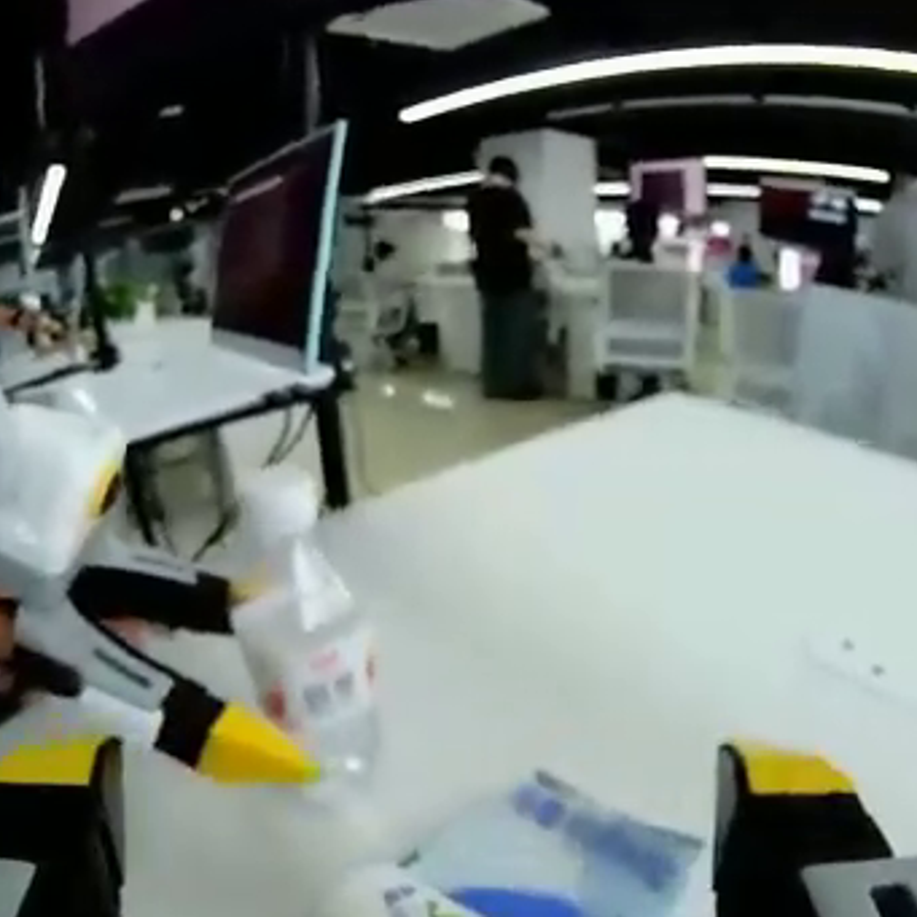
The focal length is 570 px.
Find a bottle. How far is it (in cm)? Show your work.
Position in the image: (305, 633)
Opposite edges: (243, 649), (357, 608)
Apparent size = sqrt((357 - 243)^2 + (649 - 608)^2) = 121 px
Actual size ≈ 5.3 cm
Depth = focal length * actual size / apparent size = 570 * 5.3 / 121 = 25.0 cm
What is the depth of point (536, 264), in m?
3.417
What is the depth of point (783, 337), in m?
1.836
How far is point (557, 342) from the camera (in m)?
3.617
